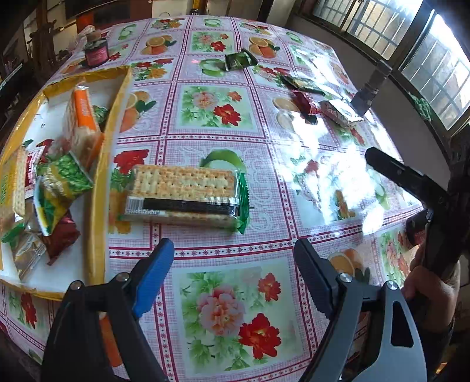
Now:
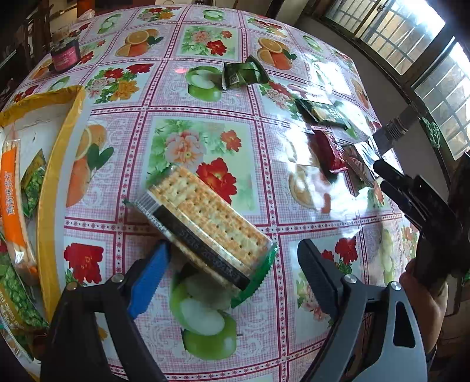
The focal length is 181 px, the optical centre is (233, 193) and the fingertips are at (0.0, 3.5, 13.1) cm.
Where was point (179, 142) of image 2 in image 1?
[201, 96]
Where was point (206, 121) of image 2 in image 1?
[217, 87]
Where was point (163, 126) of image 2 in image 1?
[189, 89]
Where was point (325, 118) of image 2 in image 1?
[303, 86]
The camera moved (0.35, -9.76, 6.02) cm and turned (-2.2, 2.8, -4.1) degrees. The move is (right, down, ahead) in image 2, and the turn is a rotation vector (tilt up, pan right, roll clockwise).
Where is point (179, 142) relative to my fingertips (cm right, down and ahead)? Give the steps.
Match in image 1: (201, 96)
Lens distortion: too large to triangulate
Depth ~ 15.0 cm
Right of the camera ~ -4.7 cm
Down from the camera ~ -4.5 cm
From the fingertips = (right, down, depth) - fingertips = (-4.7, -4.5, 15.0) - (0.0, 3.5, 13.1) = (-4.7, -8.0, 1.9) cm
Would the fingertips close on that exact spot? no
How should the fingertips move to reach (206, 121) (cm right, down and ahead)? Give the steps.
Match in image 1: (217, 87)
Lens distortion: too large to triangulate
Depth ~ 16.6 cm
Right of the camera ~ -2.6 cm
Down from the camera ~ -7.1 cm
From the fingertips = (right, down, depth) - fingertips = (-2.6, -7.1, 16.6) - (0.0, 3.5, 13.1) = (-2.6, -10.6, 3.5) cm
Would the fingertips close on that exact spot? no
